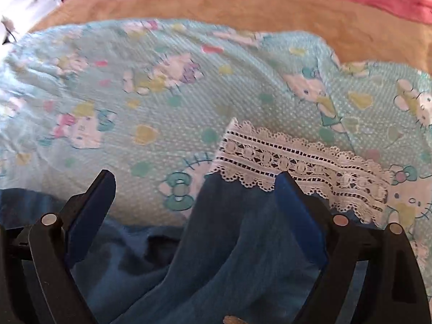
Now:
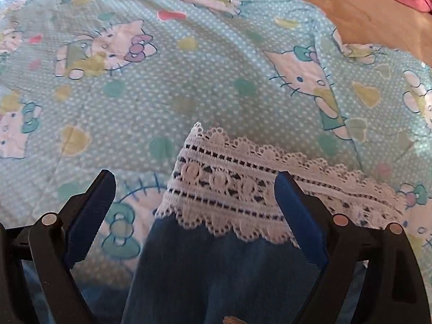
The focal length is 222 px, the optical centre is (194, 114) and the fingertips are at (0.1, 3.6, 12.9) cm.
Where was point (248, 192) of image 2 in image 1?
[267, 161]
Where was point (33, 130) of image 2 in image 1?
[109, 129]
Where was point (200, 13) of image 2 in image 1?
[233, 47]
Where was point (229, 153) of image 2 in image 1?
[254, 136]
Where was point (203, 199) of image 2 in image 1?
[238, 163]
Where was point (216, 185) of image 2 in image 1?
[246, 155]
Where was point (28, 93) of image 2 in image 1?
[101, 103]
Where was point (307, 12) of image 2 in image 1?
[311, 41]
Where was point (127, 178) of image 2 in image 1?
[186, 156]
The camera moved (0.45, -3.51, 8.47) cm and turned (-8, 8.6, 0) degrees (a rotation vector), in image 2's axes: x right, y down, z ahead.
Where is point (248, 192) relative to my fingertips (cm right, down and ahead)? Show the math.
Match in image 1: (267, 161)
Lens distortion: small
Corrected for the turn = (267, 161) rotated by (8, -8.6, 0) degrees = (231, 128)
Shift in y = 128 - 192 = -64 px
Pixels from centre = 128 - 114 = 14 px
Depth = (focal length * move down - pixels from centre * move ahead) / shift = (222 * (-3.51) - 14 * 8.47) / (-64) = (-779.22 - 118.58) / (-64) = -897.8 / (-64) = 14.0 cm
Right of the camera ~ 3.6 cm
Down from the camera ~ 5.2 cm
Offset = (right, down, depth) - fingertips = (3.6, 5.2, 14.0) - (0.1, 3.6, 12.9) = (3.5, 1.6, 1.1) cm
Between the fingers? maybe
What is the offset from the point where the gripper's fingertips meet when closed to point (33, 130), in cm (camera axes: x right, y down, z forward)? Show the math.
Match in image 1: (109, 129)
Lens distortion: too large to triangulate
Depth ~ 17.8 cm
Right of the camera ~ -16.1 cm
Down from the camera ~ 1.6 cm
Offset = (right, down, depth) - fingertips = (-16.1, 1.6, 17.8) - (0.1, 3.6, 12.9) = (-16.2, -2.0, 4.9) cm
Between the fingers? no
